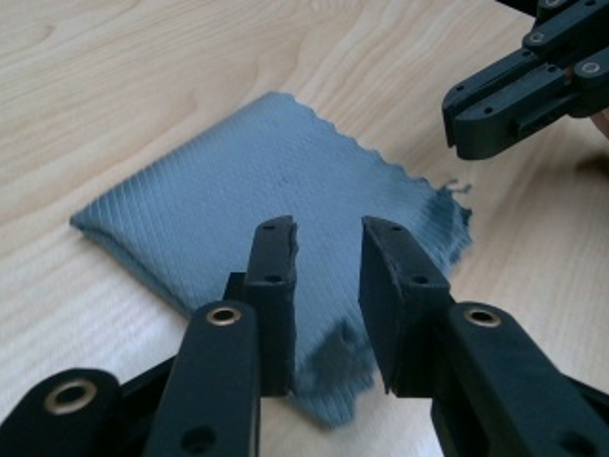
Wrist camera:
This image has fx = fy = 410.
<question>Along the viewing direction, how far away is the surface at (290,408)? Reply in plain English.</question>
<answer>It's 12.8cm away.</answer>
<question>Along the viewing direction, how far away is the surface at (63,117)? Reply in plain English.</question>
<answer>It's 18.7cm away.</answer>
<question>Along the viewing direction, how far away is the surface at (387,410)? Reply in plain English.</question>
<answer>It's 13.4cm away.</answer>
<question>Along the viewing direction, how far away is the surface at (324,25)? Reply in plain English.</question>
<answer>It's 29.6cm away.</answer>
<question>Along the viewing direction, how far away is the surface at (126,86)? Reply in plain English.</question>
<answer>It's 21.0cm away.</answer>
